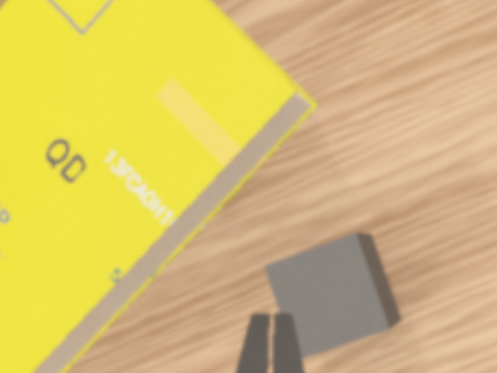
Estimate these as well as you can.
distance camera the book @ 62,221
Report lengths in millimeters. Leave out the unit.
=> 323
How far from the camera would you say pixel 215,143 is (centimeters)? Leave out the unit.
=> 30.7
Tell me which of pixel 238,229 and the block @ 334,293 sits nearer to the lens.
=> block @ 334,293
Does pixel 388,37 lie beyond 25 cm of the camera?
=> Yes
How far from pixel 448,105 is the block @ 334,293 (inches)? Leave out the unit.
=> 3.3
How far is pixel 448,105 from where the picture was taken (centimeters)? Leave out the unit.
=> 31.9
